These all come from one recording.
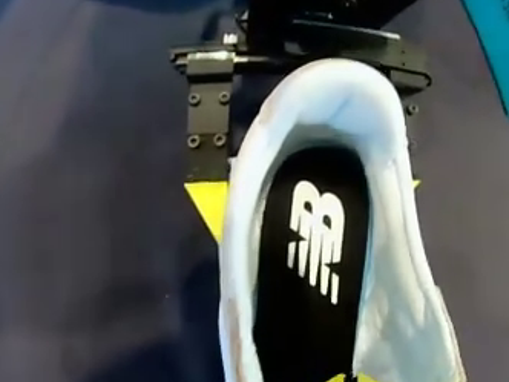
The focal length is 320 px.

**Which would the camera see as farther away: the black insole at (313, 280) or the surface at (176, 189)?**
surface at (176, 189)

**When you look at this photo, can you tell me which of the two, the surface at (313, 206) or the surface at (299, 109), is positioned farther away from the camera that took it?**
surface at (313, 206)

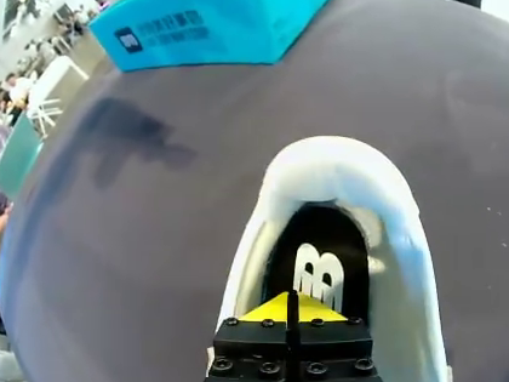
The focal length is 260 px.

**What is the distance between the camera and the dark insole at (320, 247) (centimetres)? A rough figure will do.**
11

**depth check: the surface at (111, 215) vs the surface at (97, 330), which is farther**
surface at (111, 215)

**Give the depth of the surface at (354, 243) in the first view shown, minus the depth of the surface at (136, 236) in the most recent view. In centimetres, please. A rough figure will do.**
-8

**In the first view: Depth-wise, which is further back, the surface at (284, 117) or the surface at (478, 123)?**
surface at (478, 123)

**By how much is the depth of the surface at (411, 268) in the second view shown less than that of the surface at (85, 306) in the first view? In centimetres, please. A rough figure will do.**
10

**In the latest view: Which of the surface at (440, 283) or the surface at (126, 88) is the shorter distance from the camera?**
surface at (440, 283)

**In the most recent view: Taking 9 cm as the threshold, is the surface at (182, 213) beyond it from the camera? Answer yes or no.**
Yes

